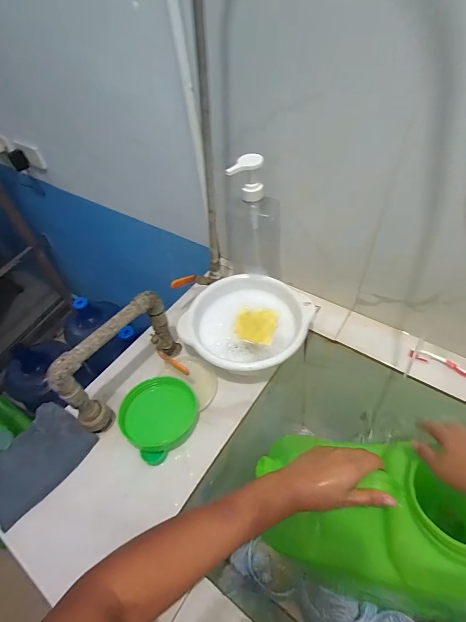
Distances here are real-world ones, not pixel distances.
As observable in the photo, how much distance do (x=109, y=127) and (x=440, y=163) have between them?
36.11 inches

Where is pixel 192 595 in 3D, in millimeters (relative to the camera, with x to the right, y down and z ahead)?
(-50, 349, 401)

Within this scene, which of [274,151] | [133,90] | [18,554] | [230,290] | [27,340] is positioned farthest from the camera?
[27,340]

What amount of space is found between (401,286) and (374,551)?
38.6cm

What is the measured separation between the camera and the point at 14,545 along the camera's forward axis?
1.442ft

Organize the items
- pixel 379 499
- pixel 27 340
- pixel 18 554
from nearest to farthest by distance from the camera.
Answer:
pixel 379 499 < pixel 18 554 < pixel 27 340

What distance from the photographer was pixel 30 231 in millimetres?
1595

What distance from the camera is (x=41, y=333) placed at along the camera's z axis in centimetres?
179.2

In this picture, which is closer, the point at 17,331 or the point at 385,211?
the point at 385,211

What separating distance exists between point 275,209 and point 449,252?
0.897 feet

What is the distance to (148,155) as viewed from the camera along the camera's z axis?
1.039 metres

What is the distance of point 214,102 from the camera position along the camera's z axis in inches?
20.62

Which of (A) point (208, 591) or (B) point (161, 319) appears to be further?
(B) point (161, 319)

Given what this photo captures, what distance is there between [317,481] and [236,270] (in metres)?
0.435

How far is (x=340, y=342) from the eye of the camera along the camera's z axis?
61.8 centimetres

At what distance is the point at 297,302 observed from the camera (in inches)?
22.84

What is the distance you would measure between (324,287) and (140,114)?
2.524ft

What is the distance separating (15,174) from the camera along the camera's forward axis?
128.8cm

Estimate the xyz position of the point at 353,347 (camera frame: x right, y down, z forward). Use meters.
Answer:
(0.223, 0.068, 0.605)

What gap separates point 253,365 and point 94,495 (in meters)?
0.298

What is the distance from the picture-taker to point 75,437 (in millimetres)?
509

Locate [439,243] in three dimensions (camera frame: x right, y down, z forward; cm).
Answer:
(29.7, -9.7, 46.8)
